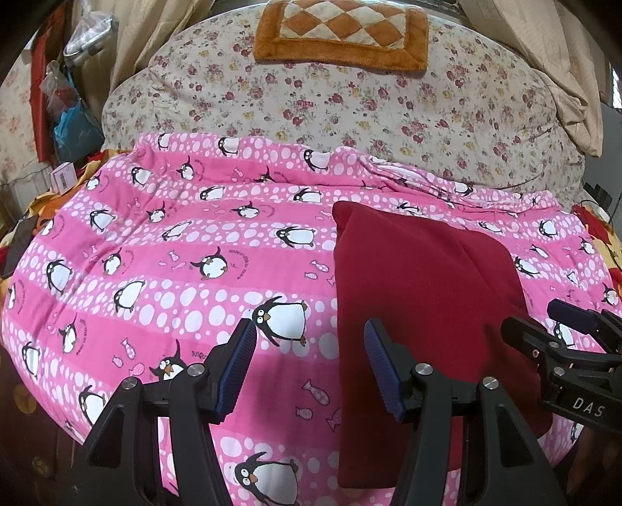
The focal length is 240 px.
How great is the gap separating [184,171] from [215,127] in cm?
12.4

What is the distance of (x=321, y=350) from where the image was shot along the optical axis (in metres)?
0.194

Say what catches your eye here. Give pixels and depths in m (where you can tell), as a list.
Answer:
- pink penguin blanket (175, 256): 0.280 m
- floral quilt (350, 108): 0.435 m
- orange checked cushion (341, 35)
- dark red garment (424, 295): 0.173 m

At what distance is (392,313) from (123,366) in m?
0.252

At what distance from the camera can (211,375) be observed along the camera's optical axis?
0.072 m

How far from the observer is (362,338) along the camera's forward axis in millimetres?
157

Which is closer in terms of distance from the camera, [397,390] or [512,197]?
[397,390]

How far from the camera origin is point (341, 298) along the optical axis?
0.185m

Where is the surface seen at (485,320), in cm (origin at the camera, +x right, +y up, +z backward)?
(13.9, -4.8, -15.0)

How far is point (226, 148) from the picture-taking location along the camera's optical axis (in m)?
0.438

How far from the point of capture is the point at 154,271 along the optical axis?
256 millimetres

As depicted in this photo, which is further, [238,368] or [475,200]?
[475,200]

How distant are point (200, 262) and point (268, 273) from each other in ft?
0.300

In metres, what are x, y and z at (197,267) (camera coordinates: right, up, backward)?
(-0.136, -0.009, -0.265)

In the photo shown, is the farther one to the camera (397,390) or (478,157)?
(478,157)

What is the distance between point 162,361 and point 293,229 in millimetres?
239

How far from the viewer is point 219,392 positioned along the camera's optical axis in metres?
0.066

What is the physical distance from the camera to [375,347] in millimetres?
94
